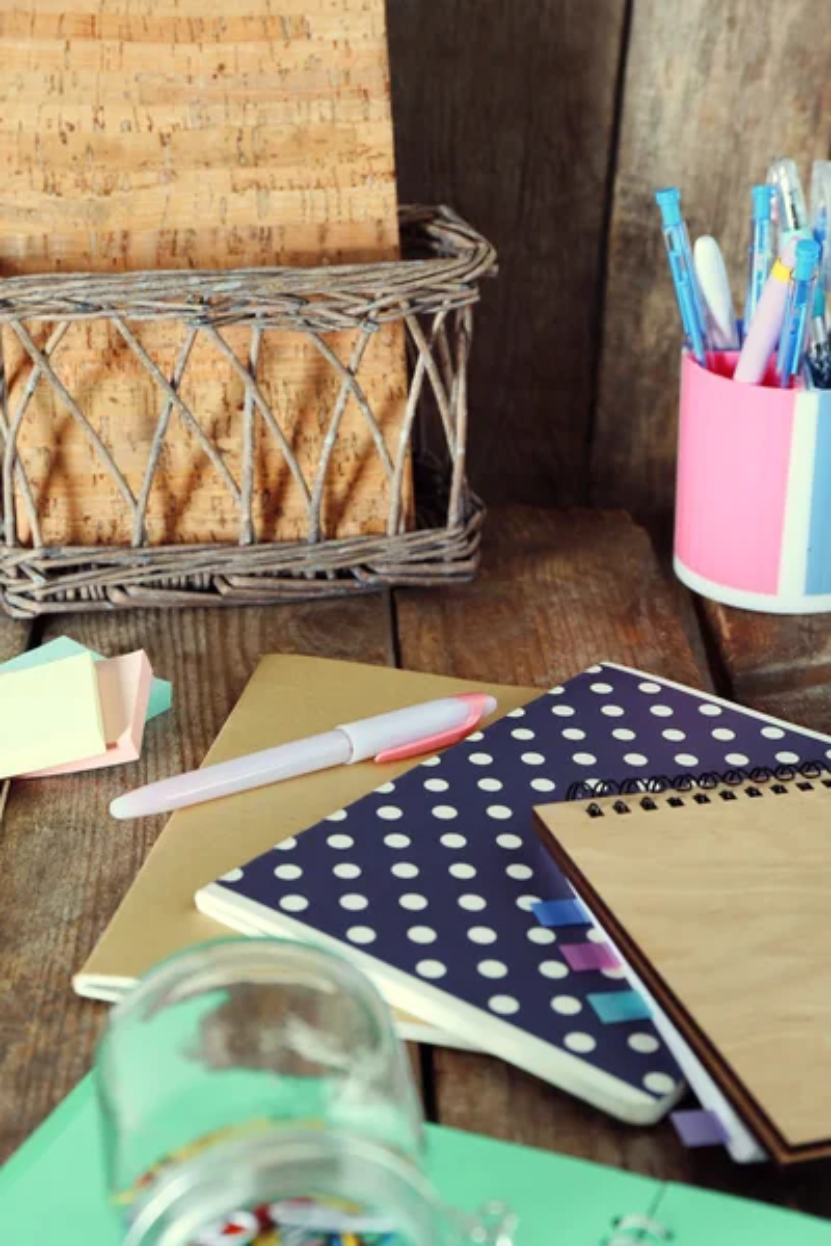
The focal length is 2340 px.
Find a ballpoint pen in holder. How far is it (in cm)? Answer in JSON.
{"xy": [684, 271], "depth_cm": 88.1}
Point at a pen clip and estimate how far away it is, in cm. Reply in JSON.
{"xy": [441, 736], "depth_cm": 78.5}
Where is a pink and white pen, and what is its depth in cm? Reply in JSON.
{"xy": [318, 754], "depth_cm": 76.6}
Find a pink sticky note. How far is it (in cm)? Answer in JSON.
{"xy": [117, 713], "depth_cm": 79.3}
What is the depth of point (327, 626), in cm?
89.2
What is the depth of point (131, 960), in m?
0.676
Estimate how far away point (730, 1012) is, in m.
0.629
